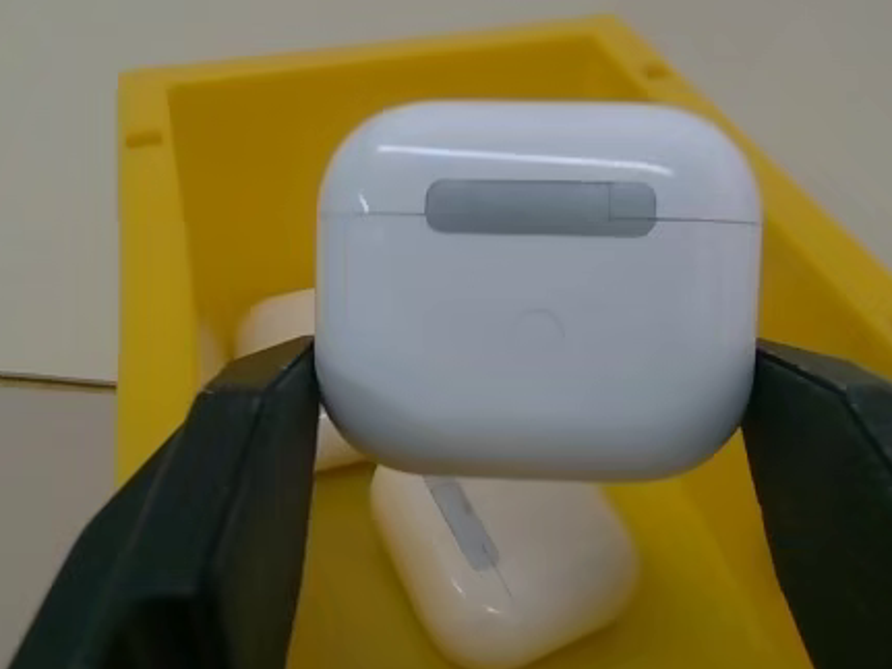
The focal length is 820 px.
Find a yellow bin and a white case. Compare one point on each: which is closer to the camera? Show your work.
Yellow bin: pixel (179, 239), depth ≈ 14.2 cm
White case: pixel (537, 293), depth ≈ 9.0 cm
Compare the depths: 9.0 < 14.2
Closer to the camera: white case
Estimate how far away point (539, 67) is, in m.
0.197
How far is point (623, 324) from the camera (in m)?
0.089
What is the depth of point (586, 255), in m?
0.089
